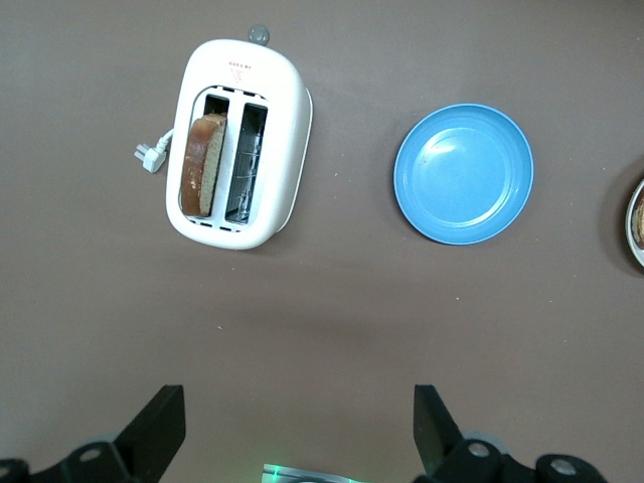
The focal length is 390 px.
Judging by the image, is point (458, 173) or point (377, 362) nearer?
point (458, 173)

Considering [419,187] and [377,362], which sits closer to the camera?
[419,187]

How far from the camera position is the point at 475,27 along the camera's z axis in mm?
535

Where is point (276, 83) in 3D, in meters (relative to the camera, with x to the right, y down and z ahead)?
(-0.051, -0.168, 0.401)

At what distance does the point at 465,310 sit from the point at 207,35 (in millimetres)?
557

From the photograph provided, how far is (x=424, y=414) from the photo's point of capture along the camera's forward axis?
133mm

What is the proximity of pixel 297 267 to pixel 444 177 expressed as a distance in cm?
25.6

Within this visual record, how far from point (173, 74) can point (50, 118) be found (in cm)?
19.5

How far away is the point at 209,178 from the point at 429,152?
31.5 centimetres

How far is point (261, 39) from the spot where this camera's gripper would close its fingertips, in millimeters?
425

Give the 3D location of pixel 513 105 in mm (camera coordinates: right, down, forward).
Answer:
(269, -201, 553)

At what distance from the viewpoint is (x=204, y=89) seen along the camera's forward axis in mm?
404

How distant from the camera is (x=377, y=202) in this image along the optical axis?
583mm

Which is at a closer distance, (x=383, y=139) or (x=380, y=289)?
(x=383, y=139)

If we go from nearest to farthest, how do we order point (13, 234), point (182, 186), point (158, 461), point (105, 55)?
point (158, 461) < point (182, 186) < point (105, 55) < point (13, 234)

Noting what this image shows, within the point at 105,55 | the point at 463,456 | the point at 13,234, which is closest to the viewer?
the point at 463,456

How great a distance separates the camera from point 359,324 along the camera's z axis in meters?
0.62

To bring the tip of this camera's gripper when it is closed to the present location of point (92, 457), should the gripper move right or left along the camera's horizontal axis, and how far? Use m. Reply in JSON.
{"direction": "left", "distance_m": 0.051}

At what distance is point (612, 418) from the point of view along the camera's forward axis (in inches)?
25.23

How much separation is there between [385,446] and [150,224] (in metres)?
0.53

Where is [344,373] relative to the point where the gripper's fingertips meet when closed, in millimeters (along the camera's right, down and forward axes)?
(42, 147, 471)

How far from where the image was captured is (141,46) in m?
0.55

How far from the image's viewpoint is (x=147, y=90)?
21.96 inches

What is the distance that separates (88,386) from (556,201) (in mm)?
807

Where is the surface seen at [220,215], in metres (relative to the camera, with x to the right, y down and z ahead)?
(-0.115, -0.033, 0.429)

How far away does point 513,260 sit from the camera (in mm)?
595

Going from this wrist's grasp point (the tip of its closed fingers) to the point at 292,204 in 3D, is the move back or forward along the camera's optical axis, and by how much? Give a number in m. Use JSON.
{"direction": "forward", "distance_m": 0.397}
